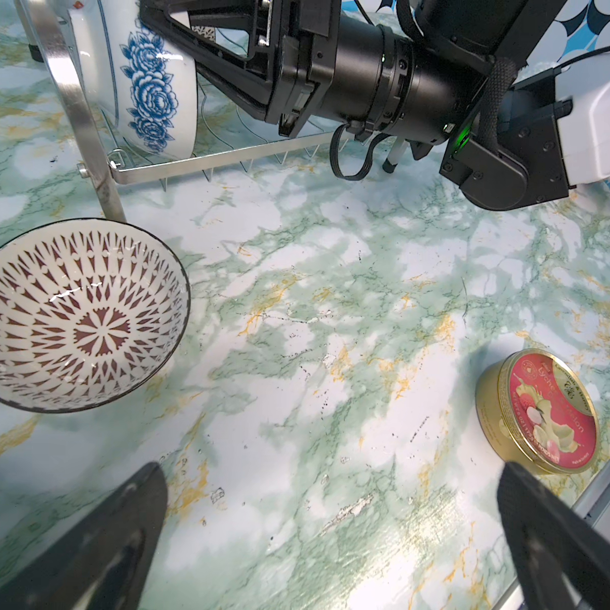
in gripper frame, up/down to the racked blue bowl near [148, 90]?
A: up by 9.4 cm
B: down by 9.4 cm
A

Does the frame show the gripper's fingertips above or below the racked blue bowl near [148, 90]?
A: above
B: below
B

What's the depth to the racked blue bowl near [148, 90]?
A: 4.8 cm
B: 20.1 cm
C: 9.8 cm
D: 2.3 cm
B

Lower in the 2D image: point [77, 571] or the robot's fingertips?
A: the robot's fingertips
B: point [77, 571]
B

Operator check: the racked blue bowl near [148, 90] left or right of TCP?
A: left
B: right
A

